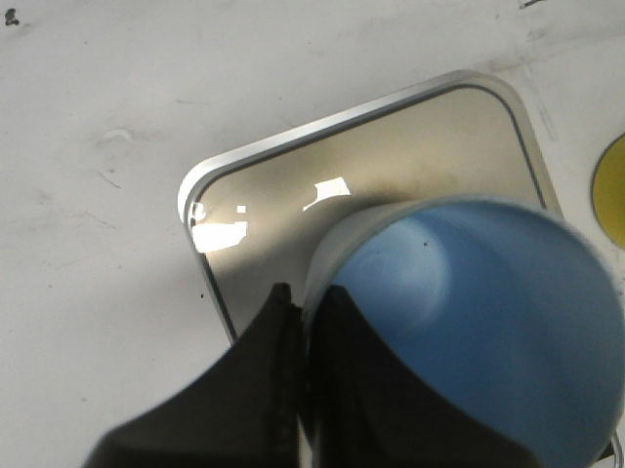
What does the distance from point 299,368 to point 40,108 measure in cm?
17.7

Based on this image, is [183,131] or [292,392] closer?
[292,392]

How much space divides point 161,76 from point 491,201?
14.7 cm

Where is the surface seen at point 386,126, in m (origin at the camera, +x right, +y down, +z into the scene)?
(0.028, -0.033, 0.181)

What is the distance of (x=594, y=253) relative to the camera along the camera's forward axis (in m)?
0.148

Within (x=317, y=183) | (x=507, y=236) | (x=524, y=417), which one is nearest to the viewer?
(x=524, y=417)

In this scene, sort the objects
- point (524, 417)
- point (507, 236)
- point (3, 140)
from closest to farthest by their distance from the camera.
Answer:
1. point (524, 417)
2. point (507, 236)
3. point (3, 140)

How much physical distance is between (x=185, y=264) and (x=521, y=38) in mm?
188

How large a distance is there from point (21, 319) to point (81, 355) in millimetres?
29

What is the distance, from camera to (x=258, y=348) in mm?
89

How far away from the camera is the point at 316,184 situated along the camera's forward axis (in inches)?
7.06

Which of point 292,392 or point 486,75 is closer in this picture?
point 292,392

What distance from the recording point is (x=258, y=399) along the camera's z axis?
0.230 feet

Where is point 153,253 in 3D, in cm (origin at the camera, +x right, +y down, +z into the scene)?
(-7.1, 1.8, 21.3)

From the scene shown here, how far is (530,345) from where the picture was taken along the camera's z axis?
0.479ft

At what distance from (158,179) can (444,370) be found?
0.141 metres

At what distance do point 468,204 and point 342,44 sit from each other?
0.324 ft

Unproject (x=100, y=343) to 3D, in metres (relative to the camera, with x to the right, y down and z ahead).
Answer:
(-0.093, 0.058, 0.212)

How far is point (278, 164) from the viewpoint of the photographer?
178 mm

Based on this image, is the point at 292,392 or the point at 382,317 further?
the point at 382,317

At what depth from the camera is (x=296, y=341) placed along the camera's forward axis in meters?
0.099

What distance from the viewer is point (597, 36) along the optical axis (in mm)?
231

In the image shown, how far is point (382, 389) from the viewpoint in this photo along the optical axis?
0.075 meters
